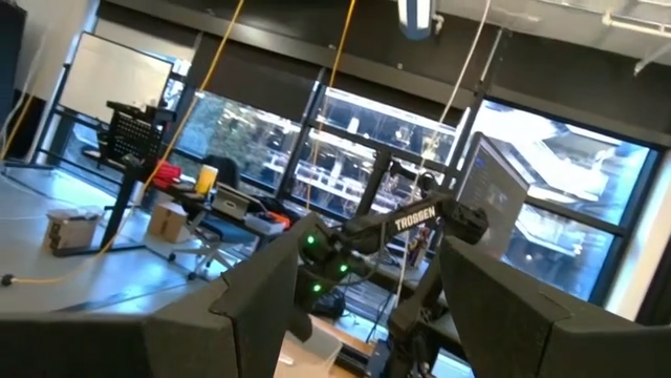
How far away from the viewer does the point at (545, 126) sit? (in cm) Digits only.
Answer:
328.9
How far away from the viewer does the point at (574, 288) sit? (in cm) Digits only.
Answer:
314.9
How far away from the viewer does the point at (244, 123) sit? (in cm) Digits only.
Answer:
399.1
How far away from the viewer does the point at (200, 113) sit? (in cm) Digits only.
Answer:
412.6
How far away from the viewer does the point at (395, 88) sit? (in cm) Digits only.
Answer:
353.5
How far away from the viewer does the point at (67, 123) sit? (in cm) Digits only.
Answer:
407.7
